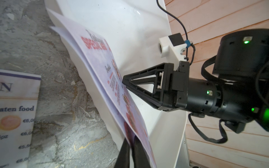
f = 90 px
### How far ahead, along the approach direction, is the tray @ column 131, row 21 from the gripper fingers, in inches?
Approx. 8.4 in.

